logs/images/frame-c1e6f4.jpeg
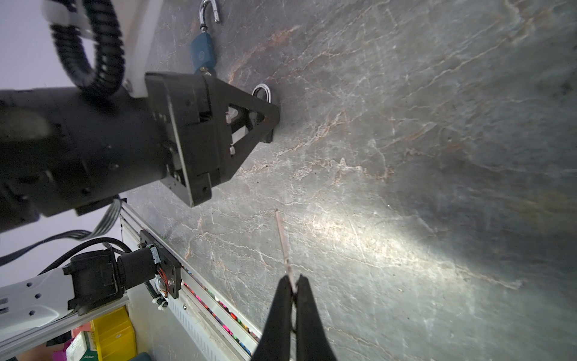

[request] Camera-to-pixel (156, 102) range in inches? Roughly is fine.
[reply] Close to 4 inches.
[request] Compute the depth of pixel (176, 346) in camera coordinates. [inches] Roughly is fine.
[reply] Depth: 16 inches.
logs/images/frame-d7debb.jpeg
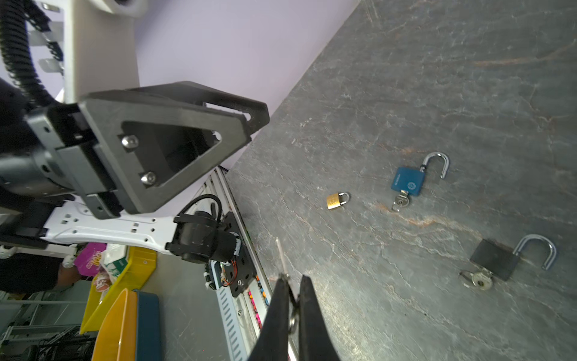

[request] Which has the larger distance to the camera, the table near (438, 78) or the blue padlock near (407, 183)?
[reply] Probably the table.
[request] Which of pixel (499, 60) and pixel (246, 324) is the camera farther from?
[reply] The more distant is pixel (246, 324).
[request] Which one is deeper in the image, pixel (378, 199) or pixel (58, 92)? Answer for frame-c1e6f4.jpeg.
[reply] Pixel (378, 199) is further.
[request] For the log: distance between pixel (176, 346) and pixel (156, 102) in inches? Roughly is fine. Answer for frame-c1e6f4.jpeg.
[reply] Somewhere around 20 inches.
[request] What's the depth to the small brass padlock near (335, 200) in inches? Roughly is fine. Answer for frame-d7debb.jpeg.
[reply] Around 15 inches.
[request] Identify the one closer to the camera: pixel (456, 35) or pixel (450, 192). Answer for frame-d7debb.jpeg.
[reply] It's pixel (450, 192).
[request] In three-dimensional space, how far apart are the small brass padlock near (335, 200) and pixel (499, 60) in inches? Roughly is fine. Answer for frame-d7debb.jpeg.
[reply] That's roughly 13 inches.
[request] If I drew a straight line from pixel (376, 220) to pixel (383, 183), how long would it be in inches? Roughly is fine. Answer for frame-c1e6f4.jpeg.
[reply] Close to 1 inch.
